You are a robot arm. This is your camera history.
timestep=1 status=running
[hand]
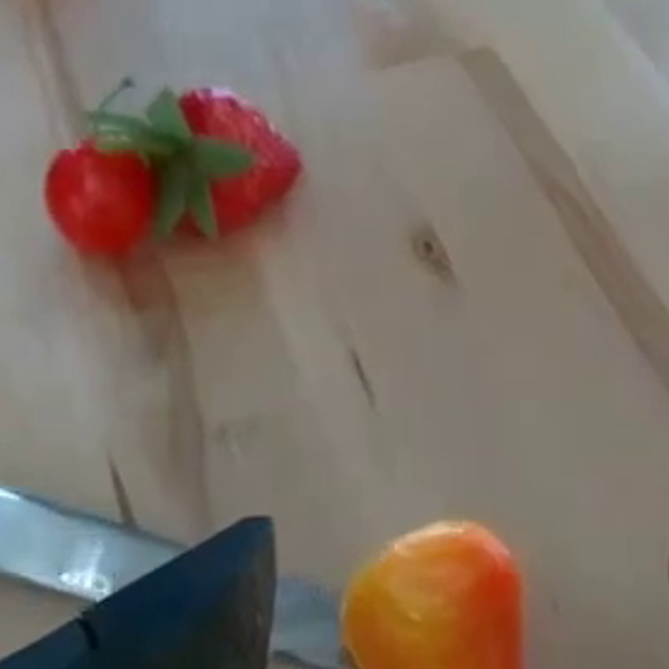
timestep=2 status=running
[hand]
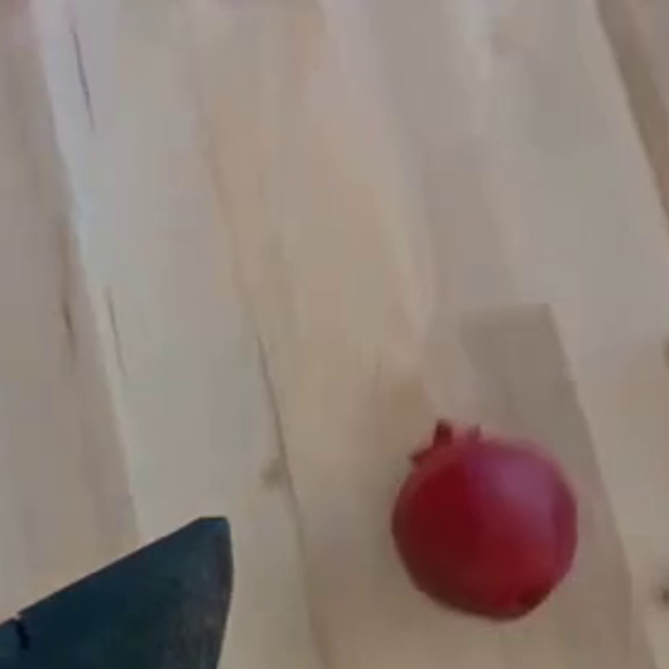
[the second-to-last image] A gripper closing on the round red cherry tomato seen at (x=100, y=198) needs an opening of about 2.4 cm.
